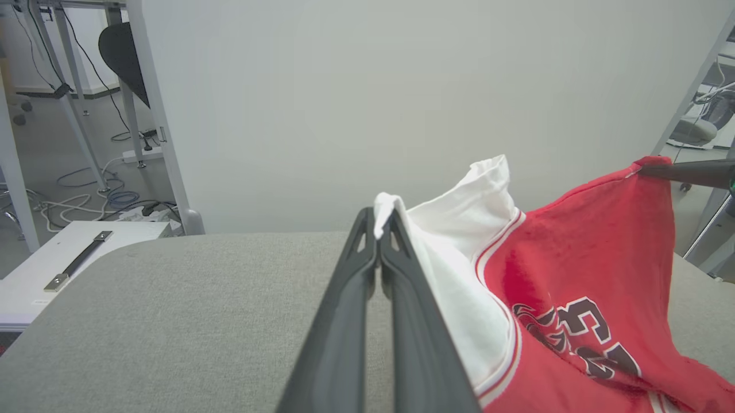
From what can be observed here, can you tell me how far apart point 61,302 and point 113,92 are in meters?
2.881

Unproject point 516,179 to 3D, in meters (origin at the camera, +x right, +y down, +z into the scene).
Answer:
(0.385, -0.043, 0.712)

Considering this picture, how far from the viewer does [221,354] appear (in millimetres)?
287

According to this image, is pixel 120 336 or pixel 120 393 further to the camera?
pixel 120 336

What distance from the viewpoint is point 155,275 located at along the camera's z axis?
14.82 inches

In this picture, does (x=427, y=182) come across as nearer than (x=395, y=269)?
No

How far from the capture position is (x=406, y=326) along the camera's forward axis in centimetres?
6.4

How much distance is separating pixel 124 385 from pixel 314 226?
52.1cm

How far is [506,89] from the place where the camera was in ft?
1.941

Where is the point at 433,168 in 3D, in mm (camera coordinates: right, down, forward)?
(164, -68, 682)

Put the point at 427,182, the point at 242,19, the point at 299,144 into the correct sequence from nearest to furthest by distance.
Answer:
the point at 242,19 → the point at 299,144 → the point at 427,182

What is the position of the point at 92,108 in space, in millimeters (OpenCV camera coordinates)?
(-2124, -688, 2080)

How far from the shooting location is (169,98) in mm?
561

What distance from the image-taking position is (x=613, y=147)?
681 mm

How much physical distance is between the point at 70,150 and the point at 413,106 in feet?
6.255

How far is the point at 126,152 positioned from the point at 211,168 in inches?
47.38

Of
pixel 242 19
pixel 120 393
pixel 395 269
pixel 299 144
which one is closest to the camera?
pixel 395 269

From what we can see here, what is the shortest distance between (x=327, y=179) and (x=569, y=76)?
0.579 meters

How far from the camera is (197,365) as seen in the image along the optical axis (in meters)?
0.275

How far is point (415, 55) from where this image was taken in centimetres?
54.5

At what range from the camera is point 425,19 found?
1.683 ft

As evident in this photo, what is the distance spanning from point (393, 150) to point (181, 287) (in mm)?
479
